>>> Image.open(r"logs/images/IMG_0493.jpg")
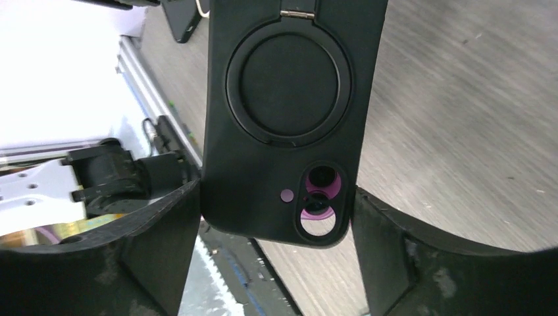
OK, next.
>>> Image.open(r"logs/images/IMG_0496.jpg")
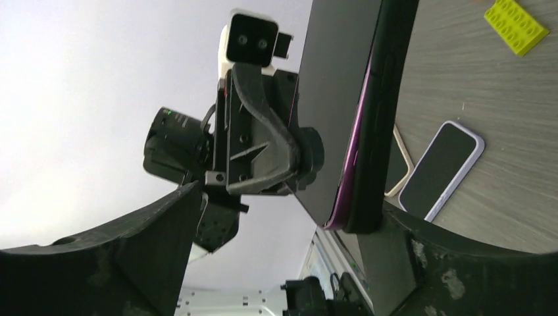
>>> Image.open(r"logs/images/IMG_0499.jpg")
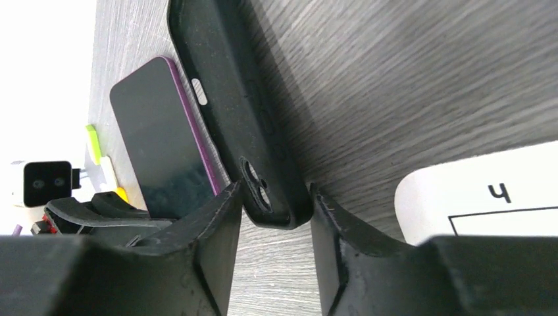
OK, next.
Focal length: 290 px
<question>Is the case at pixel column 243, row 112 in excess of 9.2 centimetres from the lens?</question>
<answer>Yes.</answer>
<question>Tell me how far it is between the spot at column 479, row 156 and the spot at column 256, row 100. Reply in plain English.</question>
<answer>Roughly 10 centimetres.</answer>
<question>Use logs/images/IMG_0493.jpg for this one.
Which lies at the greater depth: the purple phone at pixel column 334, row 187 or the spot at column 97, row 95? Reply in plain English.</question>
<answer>The spot at column 97, row 95 is deeper.</answer>
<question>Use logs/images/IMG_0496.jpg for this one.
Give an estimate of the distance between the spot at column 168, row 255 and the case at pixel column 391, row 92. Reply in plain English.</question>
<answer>roughly 10 centimetres</answer>
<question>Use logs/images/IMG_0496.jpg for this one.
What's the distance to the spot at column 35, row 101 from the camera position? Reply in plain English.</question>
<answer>Maybe 61 centimetres.</answer>
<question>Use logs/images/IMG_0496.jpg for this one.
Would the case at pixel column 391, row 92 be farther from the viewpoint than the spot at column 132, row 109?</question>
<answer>No.</answer>
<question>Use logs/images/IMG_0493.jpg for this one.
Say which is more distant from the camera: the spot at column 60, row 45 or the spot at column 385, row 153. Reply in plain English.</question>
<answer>The spot at column 60, row 45 is more distant.</answer>
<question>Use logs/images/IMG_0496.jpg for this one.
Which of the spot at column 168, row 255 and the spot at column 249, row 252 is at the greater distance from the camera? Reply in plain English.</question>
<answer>That's the spot at column 249, row 252.</answer>
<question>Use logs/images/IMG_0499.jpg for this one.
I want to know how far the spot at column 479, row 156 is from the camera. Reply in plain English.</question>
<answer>Maybe 9 centimetres.</answer>
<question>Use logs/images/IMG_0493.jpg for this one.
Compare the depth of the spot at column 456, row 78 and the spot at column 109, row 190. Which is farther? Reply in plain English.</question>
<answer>The spot at column 109, row 190 is the more distant one.</answer>
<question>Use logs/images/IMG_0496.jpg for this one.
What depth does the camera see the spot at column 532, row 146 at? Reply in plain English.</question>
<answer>Its depth is about 30 centimetres.</answer>
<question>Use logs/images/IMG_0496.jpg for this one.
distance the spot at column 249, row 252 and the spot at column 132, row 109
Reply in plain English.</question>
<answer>I get 47 centimetres.</answer>
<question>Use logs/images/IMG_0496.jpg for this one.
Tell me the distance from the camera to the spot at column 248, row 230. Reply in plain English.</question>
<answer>Close to 77 centimetres.</answer>
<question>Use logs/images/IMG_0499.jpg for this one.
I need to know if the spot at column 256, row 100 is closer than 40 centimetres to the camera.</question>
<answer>Yes.</answer>
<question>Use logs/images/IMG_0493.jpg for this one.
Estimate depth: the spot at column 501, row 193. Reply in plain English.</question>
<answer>About 17 centimetres from the camera.</answer>
